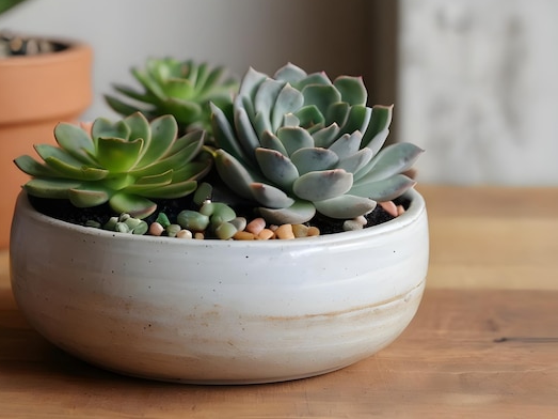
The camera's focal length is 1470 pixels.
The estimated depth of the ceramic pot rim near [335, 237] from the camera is 68.5 cm.
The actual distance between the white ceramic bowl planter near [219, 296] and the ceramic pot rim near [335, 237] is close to 6.1 cm.
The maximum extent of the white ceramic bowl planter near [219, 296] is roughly 18.9 cm.
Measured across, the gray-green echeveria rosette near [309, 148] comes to 10.2 cm.
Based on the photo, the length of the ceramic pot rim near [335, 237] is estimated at 19.8 cm.
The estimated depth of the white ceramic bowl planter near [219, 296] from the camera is 67.2 cm.
